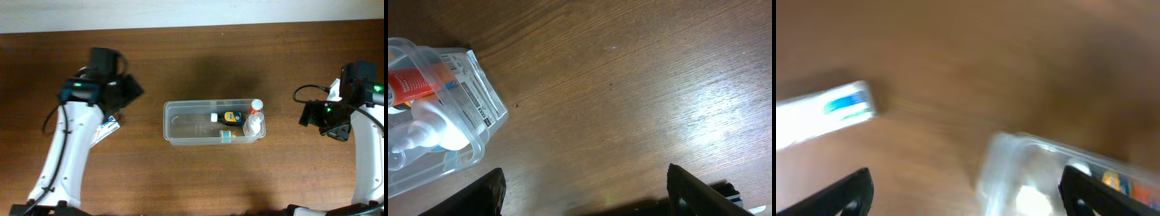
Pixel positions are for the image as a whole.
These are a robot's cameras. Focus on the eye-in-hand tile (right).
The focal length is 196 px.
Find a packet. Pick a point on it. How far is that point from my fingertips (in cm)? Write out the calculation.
Where the fingertips would meet: pixel (966, 177), depth ≈ 9.5 cm
Packet: pixel (830, 114), depth ≈ 22.9 cm
Ahead = object depth - fingertip depth = 22.9 - 9.5 = 13.4 cm
Right of the fingertips ≈ -16.3 cm
Down from the fingertips ≈ -2.7 cm
Straight-line distance = √(ahead² + right² + down²) = √(13.4² + (-16.3)² + (-2.7)²) = 21.3 cm
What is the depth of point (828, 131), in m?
0.26
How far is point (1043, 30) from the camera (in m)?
0.32
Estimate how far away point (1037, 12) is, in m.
0.32
